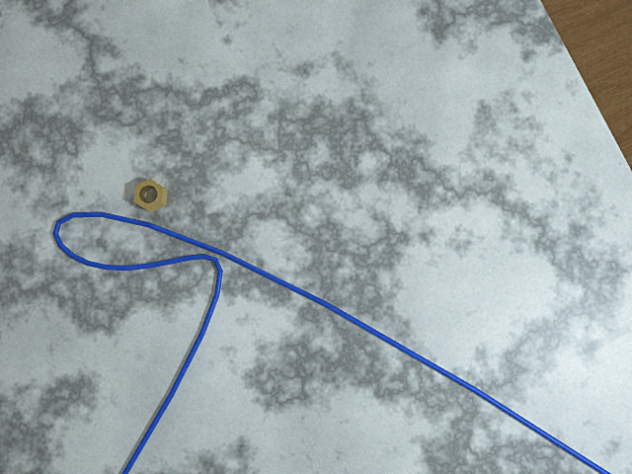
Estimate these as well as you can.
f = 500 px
Question: Estimate the camera's range to the nut @ x=142, y=192. Roughly is fine. Spell it out.
Answer: Thirty-five centimetres

Question: Distance of the nut @ x=142, y=192 relative to pixel x=420, y=243? Roughly is fine. Spell it out.
Answer: Twenty centimetres

Question: Camera distance of pixel x=549, y=413? Roughly is fine. Spell it out.
Answer: Thirty-four centimetres

